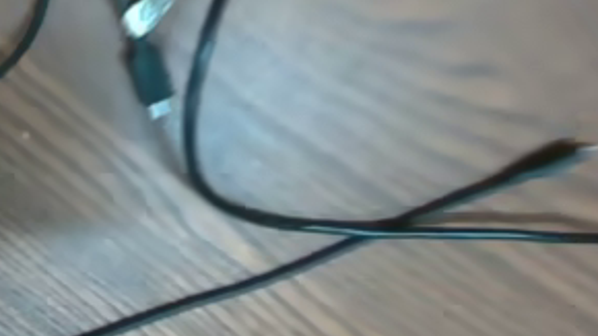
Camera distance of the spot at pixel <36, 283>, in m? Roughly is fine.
0.24

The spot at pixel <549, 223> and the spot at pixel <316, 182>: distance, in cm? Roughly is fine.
12

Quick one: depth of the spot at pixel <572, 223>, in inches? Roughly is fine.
13

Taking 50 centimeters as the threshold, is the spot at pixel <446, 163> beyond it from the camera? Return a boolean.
False

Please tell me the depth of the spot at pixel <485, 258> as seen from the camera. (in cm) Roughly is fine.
32

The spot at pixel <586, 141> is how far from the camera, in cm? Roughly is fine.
33

